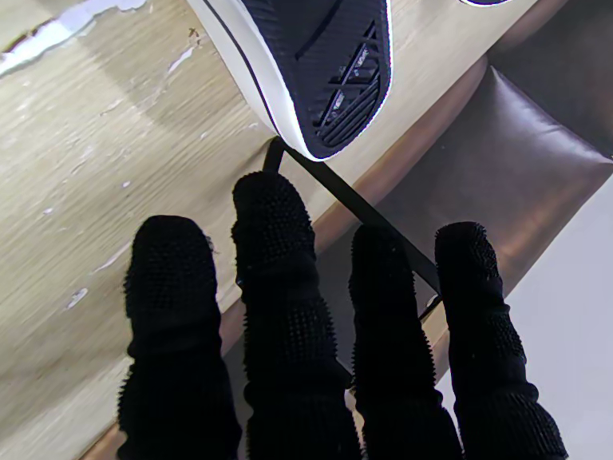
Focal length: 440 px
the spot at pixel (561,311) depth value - 45 centimeters.
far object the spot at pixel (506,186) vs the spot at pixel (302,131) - The spot at pixel (506,186).
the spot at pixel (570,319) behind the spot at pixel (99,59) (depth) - 27 centimeters.
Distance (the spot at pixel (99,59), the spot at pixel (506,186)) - 44 centimeters.
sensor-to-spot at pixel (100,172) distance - 21 centimeters.
